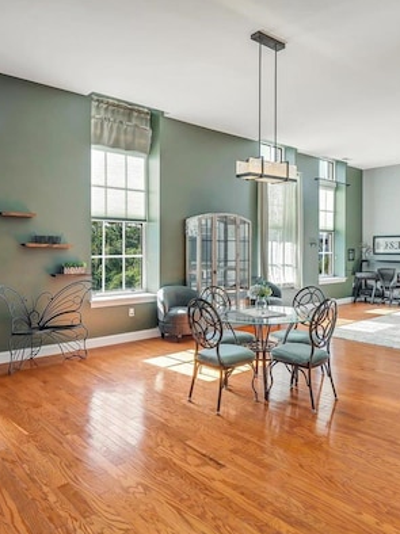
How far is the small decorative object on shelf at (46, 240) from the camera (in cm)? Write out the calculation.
Edges: (29, 239), (62, 240)
True size ≈ 40.0 cm
Size in pixels = √((62 - 29)² + (240 - 239)²) = 33 px
Focal length ≈ 400 px
Depth = focal length · true size / size in pixels = 400 · 40.0 / 33 = 484.8 cm
